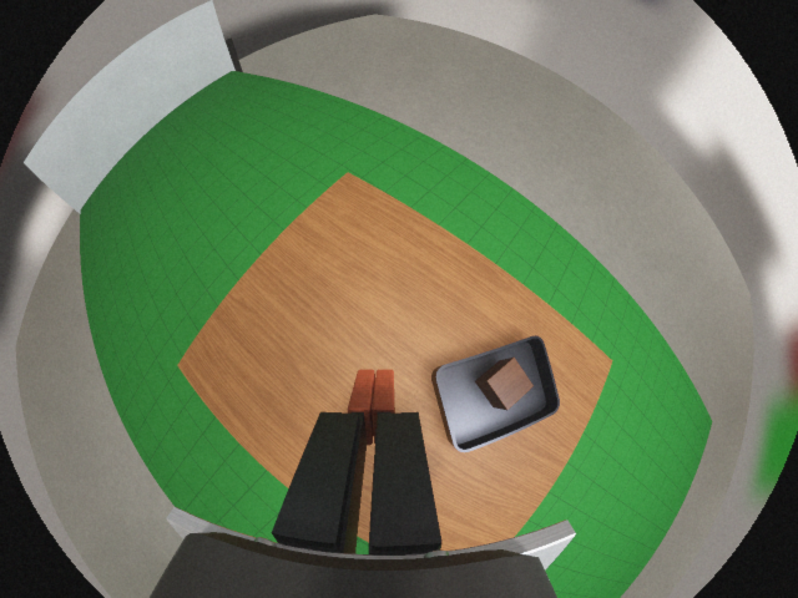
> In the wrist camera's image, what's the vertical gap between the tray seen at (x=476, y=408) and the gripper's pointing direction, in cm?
Down 8.4 centimeters.
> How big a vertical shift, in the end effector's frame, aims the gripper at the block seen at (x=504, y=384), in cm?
Down 4.5 centimeters.
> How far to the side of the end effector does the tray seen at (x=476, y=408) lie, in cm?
Right 10.0 centimeters.
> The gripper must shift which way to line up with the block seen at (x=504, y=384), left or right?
Right.
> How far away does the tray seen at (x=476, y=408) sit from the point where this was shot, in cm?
Roughly 25.7 centimeters.
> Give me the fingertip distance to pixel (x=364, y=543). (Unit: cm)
Roughly 23.7 centimeters.
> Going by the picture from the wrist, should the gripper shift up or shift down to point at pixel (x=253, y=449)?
Down.
